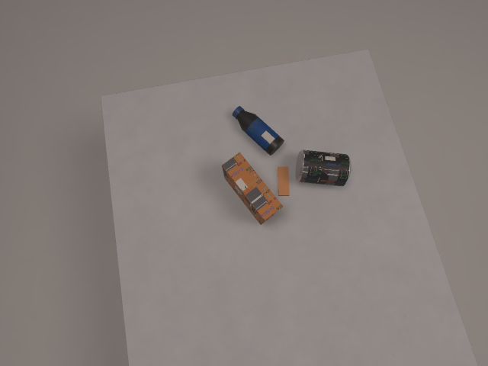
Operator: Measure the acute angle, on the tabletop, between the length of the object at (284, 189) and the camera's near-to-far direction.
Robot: 3°.
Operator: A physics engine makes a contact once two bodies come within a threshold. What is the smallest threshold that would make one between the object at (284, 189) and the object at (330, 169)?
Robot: 0.016 m.
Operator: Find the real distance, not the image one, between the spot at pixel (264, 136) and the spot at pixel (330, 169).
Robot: 0.167 m.
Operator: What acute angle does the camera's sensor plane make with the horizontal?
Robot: 13°.
